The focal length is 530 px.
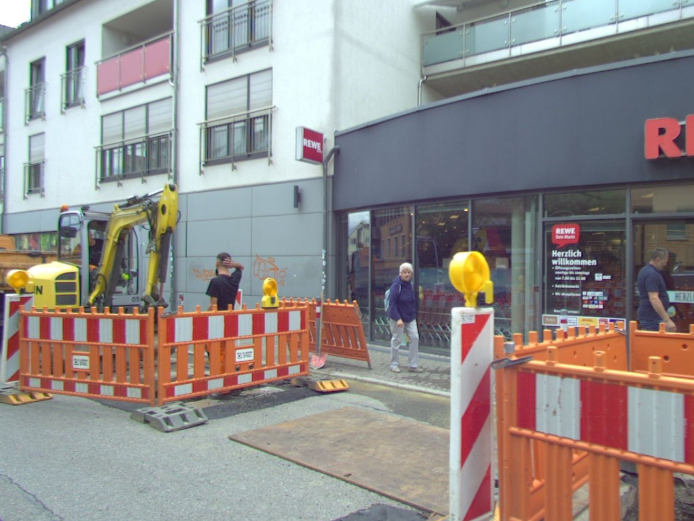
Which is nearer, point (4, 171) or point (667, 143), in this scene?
point (667, 143)

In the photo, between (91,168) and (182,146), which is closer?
(182,146)

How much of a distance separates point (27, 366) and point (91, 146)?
1165 centimetres

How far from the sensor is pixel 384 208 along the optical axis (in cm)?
1069

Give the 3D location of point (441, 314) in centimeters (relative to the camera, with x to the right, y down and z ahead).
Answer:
(215, 119, 1177)

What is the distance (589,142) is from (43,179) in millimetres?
19850

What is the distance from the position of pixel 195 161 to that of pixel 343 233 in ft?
17.9

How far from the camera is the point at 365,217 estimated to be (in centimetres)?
1116

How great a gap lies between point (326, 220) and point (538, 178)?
17.4 feet

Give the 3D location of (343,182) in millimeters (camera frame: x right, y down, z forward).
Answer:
(-65, -1655, 11552)

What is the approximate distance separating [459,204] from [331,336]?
316 centimetres

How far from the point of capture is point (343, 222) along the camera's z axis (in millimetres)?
12173

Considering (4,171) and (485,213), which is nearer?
(485,213)

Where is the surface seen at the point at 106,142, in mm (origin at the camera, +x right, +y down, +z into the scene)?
(-7787, -3739, 18140)

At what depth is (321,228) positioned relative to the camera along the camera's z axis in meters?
12.1

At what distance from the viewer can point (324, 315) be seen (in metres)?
8.61

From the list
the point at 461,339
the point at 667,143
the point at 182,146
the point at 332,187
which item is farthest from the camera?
the point at 182,146

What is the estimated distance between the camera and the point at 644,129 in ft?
22.9

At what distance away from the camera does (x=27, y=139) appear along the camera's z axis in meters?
21.7

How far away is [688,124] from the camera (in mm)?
6599

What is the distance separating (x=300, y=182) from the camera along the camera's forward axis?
12.6m

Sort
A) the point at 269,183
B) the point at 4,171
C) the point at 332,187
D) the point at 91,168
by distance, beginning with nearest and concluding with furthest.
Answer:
1. the point at 332,187
2. the point at 269,183
3. the point at 91,168
4. the point at 4,171

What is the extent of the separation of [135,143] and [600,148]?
1431 cm
